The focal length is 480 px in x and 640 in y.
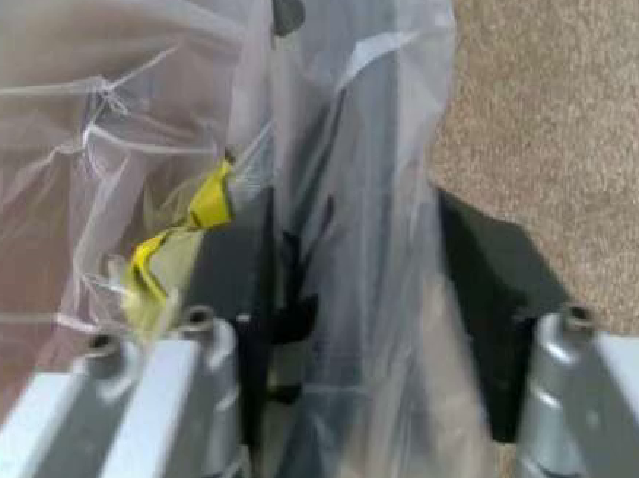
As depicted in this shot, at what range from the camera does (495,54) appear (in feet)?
1.16

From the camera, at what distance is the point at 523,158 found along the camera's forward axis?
34.1 centimetres

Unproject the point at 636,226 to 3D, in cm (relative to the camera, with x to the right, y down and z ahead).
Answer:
(21.0, -0.6, 32.0)

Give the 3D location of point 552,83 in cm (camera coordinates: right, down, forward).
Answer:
(16.7, -8.4, 34.4)

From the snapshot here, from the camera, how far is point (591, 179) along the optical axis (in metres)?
0.33

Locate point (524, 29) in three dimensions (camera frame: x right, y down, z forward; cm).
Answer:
(15.2, -11.7, 35.3)

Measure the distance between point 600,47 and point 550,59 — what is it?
0.109 feet

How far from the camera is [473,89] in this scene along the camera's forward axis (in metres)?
0.35

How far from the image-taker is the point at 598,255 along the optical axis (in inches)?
12.66

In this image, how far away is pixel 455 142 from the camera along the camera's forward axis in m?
0.35

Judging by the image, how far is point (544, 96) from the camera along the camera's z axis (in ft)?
1.13

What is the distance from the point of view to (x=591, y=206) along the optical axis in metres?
0.33

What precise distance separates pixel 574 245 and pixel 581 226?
1.1cm

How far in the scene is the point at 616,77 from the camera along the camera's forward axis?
13.23 inches
